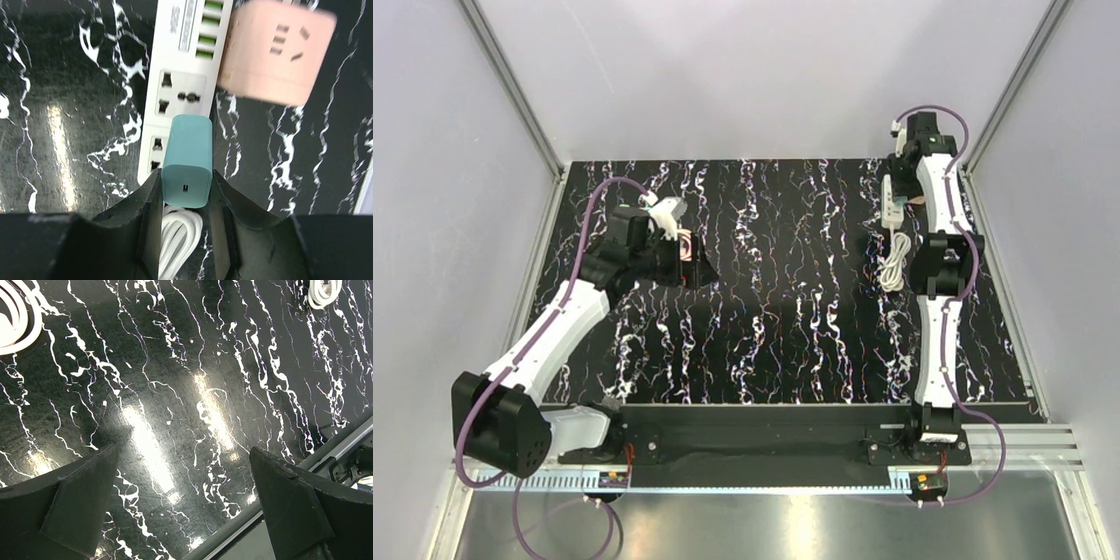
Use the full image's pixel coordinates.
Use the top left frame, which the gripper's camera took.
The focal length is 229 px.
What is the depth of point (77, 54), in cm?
17.6
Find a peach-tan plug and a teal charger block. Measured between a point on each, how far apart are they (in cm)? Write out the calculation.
Peach-tan plug: pixel (274, 55), depth ~ 14.0 cm
Teal charger block: pixel (186, 154), depth ~ 12.2 cm
Gap in the image plane ~ 8.1 cm
Depth gap = 14.0 - 12.2 = 1.8 cm
Straight-line distance = sqrt(gap in the image plane**2 + depth gap**2) = sqrt(8.1**2 + 1.8**2) = 8.3 cm
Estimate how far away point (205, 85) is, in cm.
16.5
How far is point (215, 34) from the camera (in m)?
0.154
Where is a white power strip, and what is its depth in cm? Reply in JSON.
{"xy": [178, 96], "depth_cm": 16.6}
